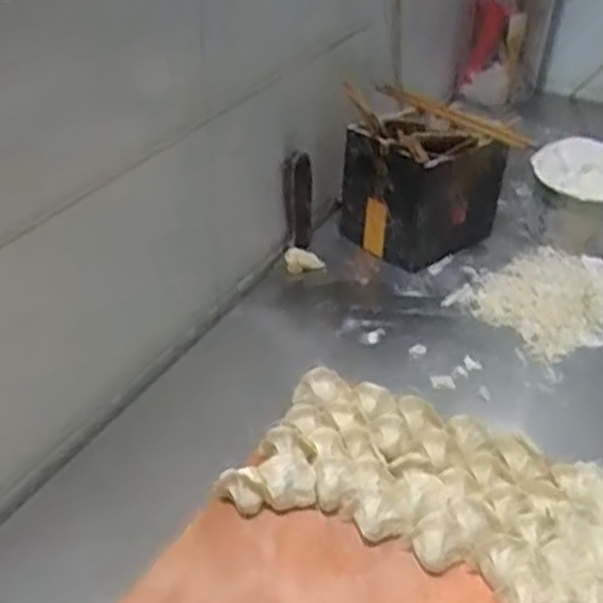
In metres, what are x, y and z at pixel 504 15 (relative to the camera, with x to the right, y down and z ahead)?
(0.309, -0.435, 1.203)

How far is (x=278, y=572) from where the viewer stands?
0.530 m

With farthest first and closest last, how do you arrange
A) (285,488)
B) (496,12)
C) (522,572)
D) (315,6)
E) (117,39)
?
(496,12), (315,6), (117,39), (285,488), (522,572)

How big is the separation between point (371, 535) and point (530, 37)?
938 millimetres

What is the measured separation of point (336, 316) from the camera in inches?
32.29

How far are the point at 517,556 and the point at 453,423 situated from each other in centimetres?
13.6

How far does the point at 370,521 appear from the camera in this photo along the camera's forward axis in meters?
0.553

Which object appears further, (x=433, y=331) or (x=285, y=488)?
(x=433, y=331)

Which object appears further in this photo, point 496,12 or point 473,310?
point 496,12

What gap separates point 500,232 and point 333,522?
1.677 ft

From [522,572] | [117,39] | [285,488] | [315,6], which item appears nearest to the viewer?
[522,572]

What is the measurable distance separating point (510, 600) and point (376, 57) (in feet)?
2.401

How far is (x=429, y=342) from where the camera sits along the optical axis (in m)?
0.779

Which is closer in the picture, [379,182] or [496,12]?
[379,182]

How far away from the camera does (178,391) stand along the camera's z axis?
0.722 meters

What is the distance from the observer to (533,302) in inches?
32.25

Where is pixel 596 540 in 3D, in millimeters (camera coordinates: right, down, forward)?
(208, 169, 535)

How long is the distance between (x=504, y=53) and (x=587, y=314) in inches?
22.12

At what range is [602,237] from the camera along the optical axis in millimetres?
895

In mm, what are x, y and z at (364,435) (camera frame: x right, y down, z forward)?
(51, 108, 614)

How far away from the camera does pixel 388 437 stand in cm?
62.0

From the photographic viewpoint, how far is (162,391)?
716 mm

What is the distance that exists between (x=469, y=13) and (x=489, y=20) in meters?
0.059
